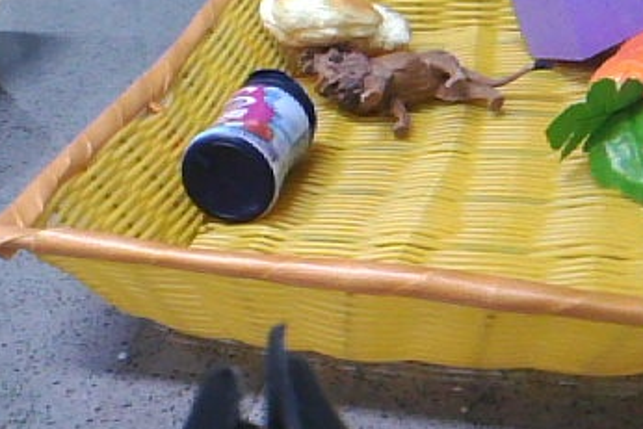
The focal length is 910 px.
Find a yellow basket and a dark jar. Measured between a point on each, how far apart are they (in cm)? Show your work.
Yellow basket: at (454, 244), depth: about 40.8 cm
Dark jar: at (238, 160), depth: about 41.8 cm
Offset in the image plane: about 10.3 cm
Depth offset = 41.8 - 40.8 = 1.0 cm
Distance = sqrt(offset in the image plane^2 + depth offset^2) = sqrt(10.3^2 + 1.0^2) = 10.3 cm
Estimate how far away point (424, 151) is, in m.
0.484
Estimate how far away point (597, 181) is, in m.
0.438
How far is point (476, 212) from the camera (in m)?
0.430
